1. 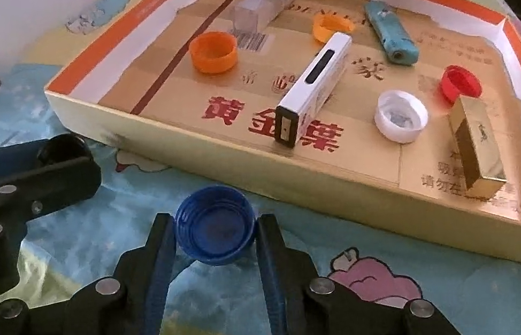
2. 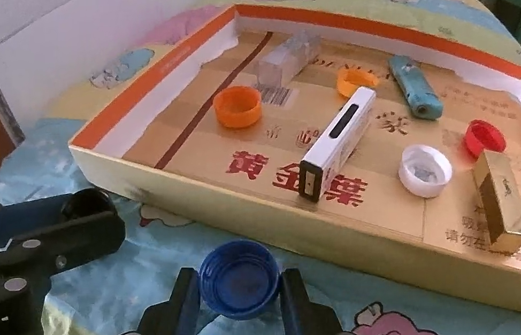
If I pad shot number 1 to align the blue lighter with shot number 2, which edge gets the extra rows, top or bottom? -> Top
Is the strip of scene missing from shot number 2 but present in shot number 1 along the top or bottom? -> Bottom
